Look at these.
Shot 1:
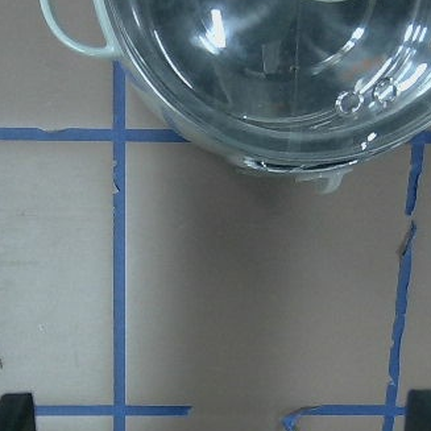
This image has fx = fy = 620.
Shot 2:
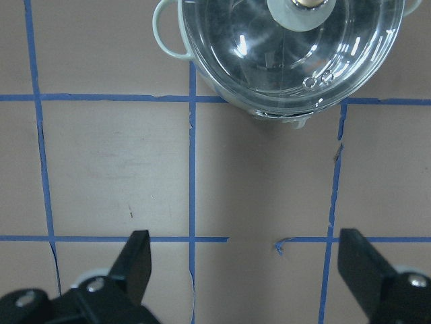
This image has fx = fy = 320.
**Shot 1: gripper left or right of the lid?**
Left

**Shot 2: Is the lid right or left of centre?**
Right

